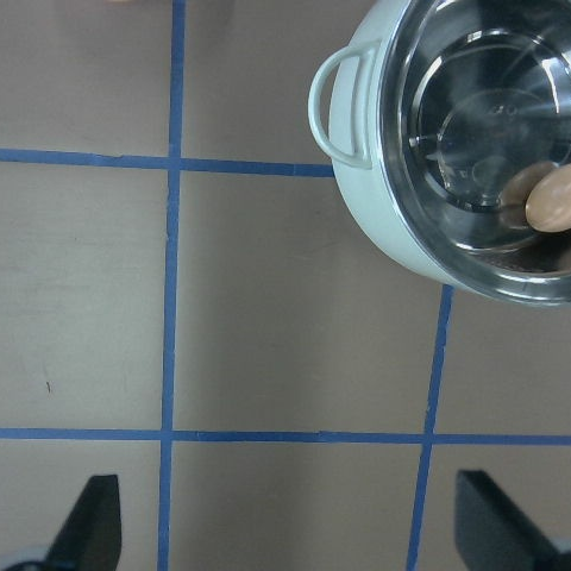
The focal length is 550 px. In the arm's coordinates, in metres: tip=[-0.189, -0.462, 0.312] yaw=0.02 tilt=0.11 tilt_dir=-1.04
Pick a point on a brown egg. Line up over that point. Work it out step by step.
Brown egg: pixel (563, 201)
Where the gripper would land: (235, 283)
Error right in the image ≈ 0.232 m
Error up in the image ≈ 0.068 m
Image right, in the arm's axes = (cos(yaw), sin(yaw)) = (cos(0.02), sin(0.02)) = (1.000, 0.020)
Image up, in the arm's axes = (-sin(yaw), cos(yaw)) = (-0.020, 1.000)
Move = error right × image right + error up × image up = 0.232 × (1.000, 0.020) + 0.068 × (-0.020, 1.000) = (0.231, 0.073) m
New position = tip + move = (-0.189, -0.462) + (0.231, 0.073) = (0.042, -0.389) m
Distance to move = √(0.231² + 0.073²) = 0.242 m
Lined up before the move (within 0.02 m)? 0.242 ≥ 0.02, so no
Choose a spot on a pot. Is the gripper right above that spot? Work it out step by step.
Pot: pixel (459, 94)
Where the gripper would land: (235, 283)
Error right in the image ≈ 0.166 m
Error up in the image ≈ 0.146 m
Image right, in the arm's axes = (cos(yaw), sin(yaw)) = (cos(0.02), sin(0.02)) = (1.000, 0.020)
Image up, in the arm's axes = (-sin(yaw), cos(yaw)) = (-0.020, 1.000)
Move = error right × image right + error up × image up = 0.166 × (1.000, 0.020) + 0.146 × (-0.020, 1.000) = (0.163, 0.149) m
New position = tip + move = (-0.189, -0.462) + (0.163, 0.149) = (-0.026, -0.313) m
Distance to move = √(0.163² + 0.149²) = 0.221 m
Lined up (within 0.02 m)? 0.221 ≥ 0.02, so no
